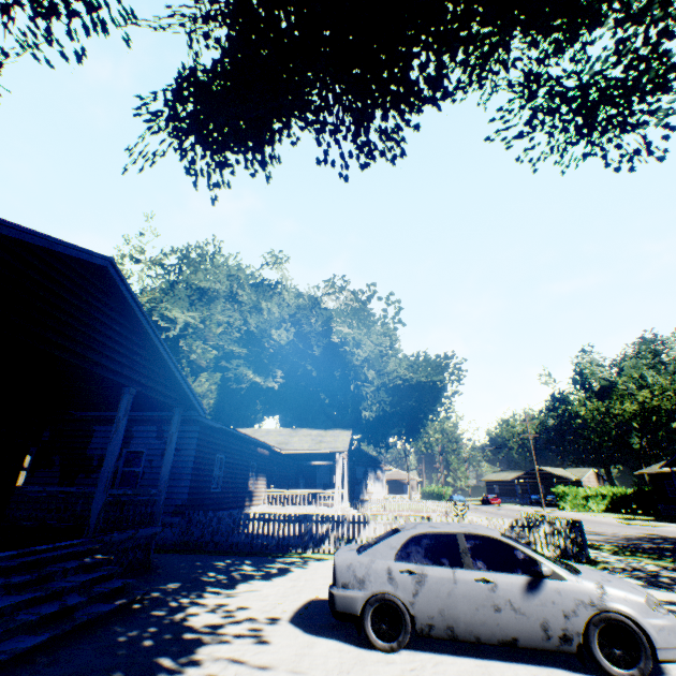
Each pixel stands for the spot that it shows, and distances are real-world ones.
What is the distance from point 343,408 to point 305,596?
103 feet

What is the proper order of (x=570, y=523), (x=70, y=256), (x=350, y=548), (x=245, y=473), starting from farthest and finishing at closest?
(x=245, y=473) → (x=570, y=523) → (x=70, y=256) → (x=350, y=548)

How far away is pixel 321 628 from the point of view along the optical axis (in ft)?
19.0

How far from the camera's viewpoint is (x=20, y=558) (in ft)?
19.4

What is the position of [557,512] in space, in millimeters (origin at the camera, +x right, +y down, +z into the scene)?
(24873, 19828, 38916)

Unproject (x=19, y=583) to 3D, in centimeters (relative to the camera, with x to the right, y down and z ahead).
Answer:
(-538, 415, 579)

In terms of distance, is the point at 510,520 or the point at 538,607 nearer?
the point at 538,607

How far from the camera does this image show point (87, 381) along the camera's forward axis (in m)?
8.46

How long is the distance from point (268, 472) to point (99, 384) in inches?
688

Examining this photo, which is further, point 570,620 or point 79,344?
point 79,344

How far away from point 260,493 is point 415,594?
19075 millimetres

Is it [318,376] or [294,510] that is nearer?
[294,510]

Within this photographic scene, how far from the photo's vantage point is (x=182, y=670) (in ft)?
14.5

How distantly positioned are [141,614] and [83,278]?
676cm

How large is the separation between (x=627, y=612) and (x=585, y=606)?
1.59ft

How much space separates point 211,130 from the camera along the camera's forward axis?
35.3 feet

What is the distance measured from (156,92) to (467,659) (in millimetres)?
13375

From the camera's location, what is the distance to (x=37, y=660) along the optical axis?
4.58 m

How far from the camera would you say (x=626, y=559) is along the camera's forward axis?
38.5ft

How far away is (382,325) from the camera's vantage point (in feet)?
109

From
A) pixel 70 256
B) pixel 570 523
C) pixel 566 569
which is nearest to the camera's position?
pixel 566 569

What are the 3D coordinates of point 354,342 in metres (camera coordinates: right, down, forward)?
(1.43, 0.46, 29.73)

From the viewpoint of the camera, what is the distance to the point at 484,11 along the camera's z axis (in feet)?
29.0
